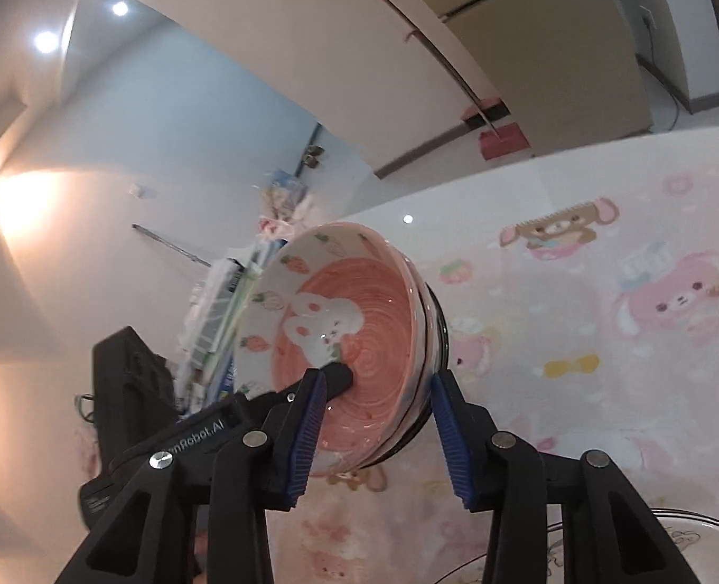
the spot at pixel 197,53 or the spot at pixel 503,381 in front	The spot at pixel 503,381
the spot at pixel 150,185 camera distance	200.6cm
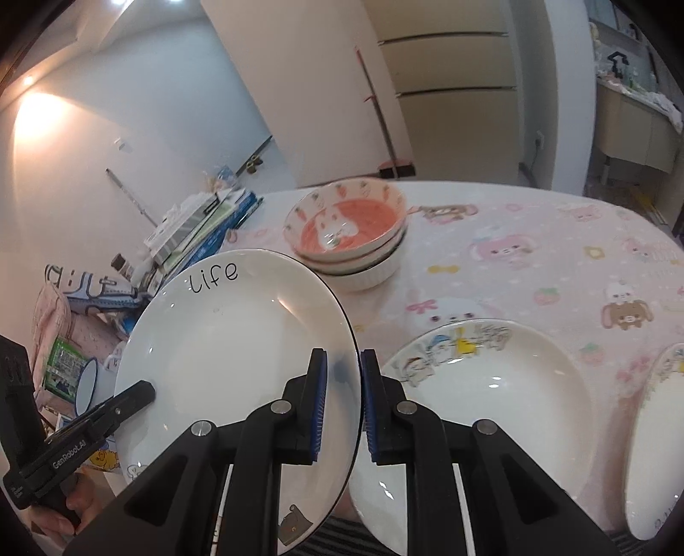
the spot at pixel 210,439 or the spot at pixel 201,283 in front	The spot at pixel 210,439
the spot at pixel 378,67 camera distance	91.4cm
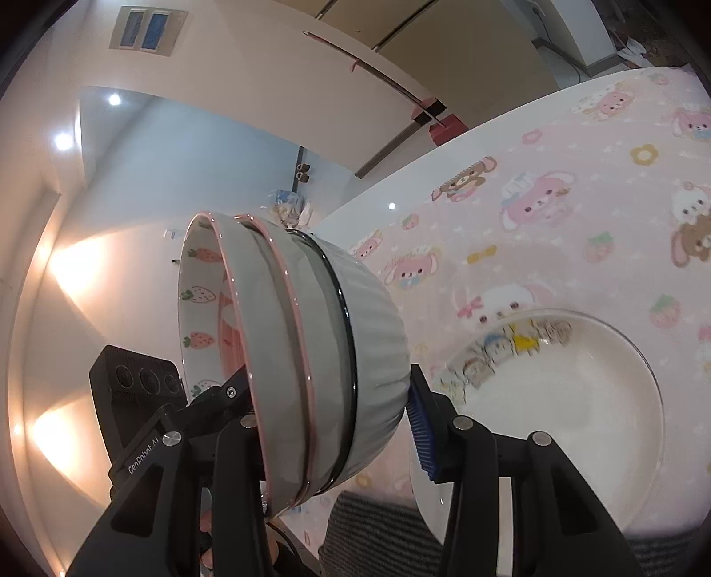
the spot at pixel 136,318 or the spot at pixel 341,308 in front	The spot at pixel 341,308
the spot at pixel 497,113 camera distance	83.3cm
